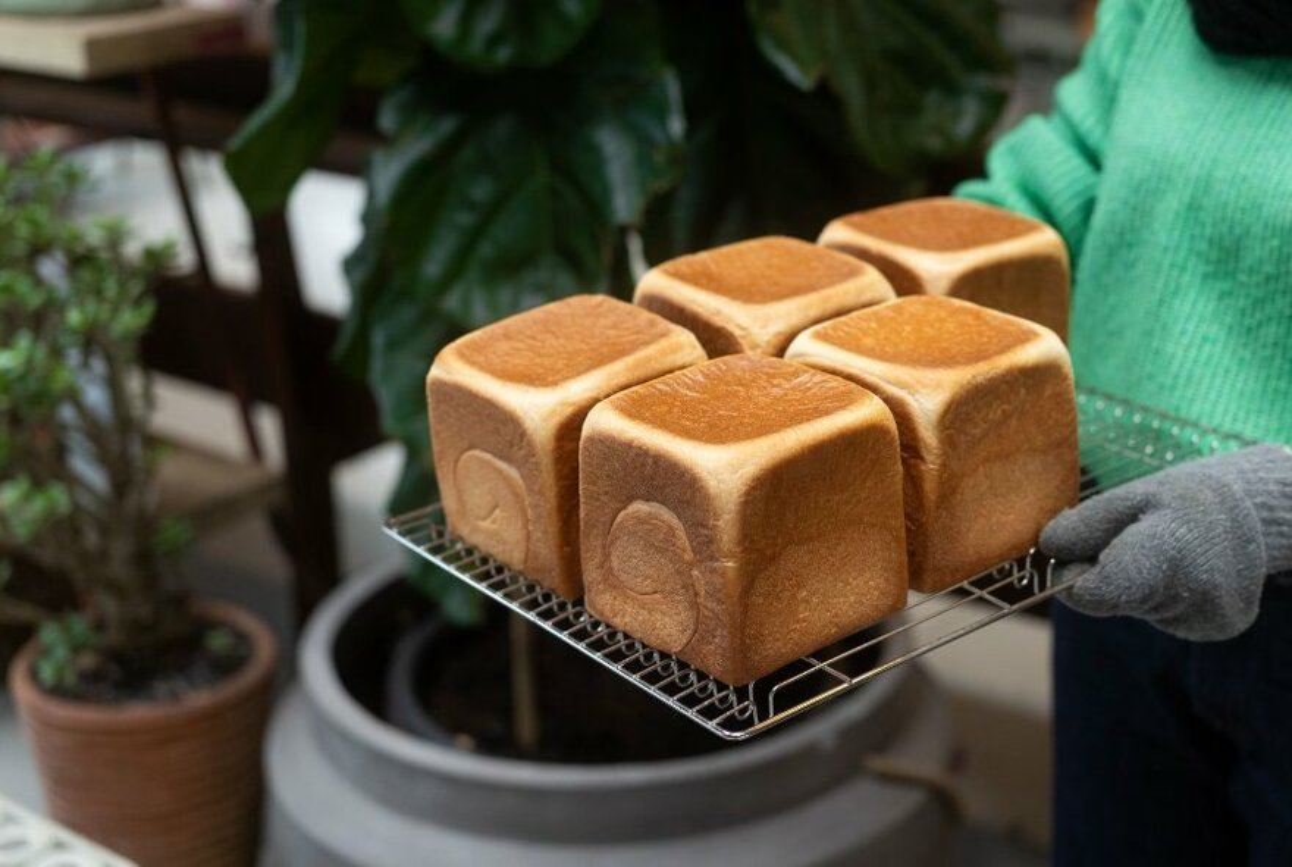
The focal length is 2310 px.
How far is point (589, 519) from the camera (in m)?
0.995
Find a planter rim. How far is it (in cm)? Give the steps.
Location: (530, 769)
Endpoints: (306, 689), (900, 689)
Span in the image = 900 − 306 = 594 px
Actual span ≈ 37.9 cm
Distance = focal length × actual span / span in the image = 2310 × 37.9 / 594 = 147.4 cm
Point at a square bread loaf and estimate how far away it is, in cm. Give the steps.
Location: (742, 513)
Endpoints: (583, 516), (900, 510)
Span in the image = √((900 − 583)² + (516 − 510)²) = 317 px
Actual span ≈ 13.3 cm
Distance = focal length × actual span / span in the image = 2310 × 13.3 / 317 = 96.9 cm
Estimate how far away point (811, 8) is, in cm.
140.3
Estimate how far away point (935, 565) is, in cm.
102.0
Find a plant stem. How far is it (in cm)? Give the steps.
Location: (523, 686)
Endpoints: (519, 614), (527, 754)
Span in the image = √((527 − 519)² + (754 − 614)²) = 140 px
Actual span ≈ 9.6 cm
Distance = focal length × actual span / span in the image = 2310 × 9.6 / 140 = 158.4 cm
